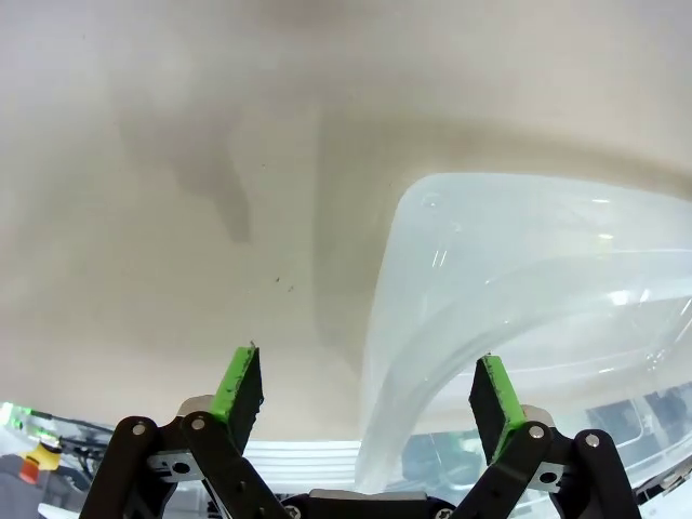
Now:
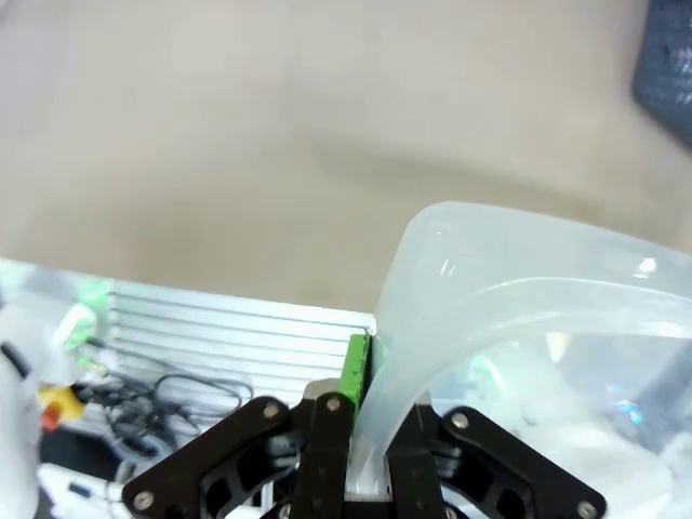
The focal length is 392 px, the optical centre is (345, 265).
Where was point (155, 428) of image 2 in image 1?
hidden
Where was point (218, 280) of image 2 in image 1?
[100, 416]
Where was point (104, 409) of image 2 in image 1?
[78, 458]
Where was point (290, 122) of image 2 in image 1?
[80, 231]
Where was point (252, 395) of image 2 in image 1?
hidden
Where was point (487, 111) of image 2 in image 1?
[498, 140]
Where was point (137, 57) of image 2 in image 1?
out of view
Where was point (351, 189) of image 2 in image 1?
[226, 321]
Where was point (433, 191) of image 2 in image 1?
[384, 306]
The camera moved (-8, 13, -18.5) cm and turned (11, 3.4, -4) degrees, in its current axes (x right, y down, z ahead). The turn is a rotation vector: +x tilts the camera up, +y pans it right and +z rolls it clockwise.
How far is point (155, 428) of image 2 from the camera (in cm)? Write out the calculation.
In image 1: hidden, so can't triangulate
Estimated depth ~ 63.0 cm
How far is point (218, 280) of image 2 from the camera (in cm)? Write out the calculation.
In image 1: (100, 416)
Lens distortion: too large to triangulate
Estimated depth ~ 39.2 cm
